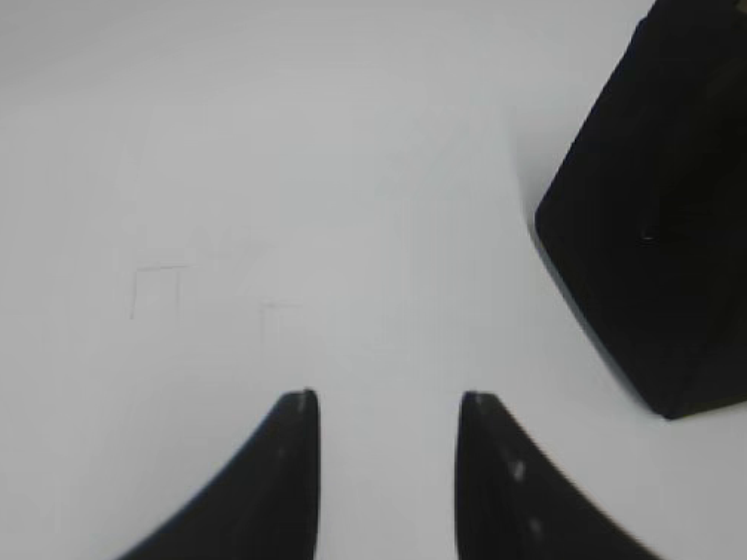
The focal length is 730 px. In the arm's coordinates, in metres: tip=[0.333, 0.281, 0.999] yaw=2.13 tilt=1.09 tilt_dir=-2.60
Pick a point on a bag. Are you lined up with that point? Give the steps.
Bag: pixel (701, 213)
Going straight down, the gripper lands: below the image
Gap right in the image ≈ 0.132 m
Gap up in the image ≈ 0.159 m
Image right, in the arm's axes = (cos(yaw), sin(yaw)) = (cos(2.13), sin(2.13)) = (-0.531, 0.848)
Image up, in the arm's axes = (-sin(yaw), cos(yaw)) = (-0.848, -0.531)
Move = gap right × image right + gap up × image up = 0.132 × (-0.531, 0.848) + 0.159 × (-0.848, -0.531) = (-0.205, 0.028) m
Target = tip + move = (0.333, 0.281) + (-0.205, 0.028) = (0.128, 0.309) m
Distance to move = √((-0.205)² + 0.028²) = 0.207 m
Lined up (within 0.02 m)? 0.207 ≥ 0.02, so no
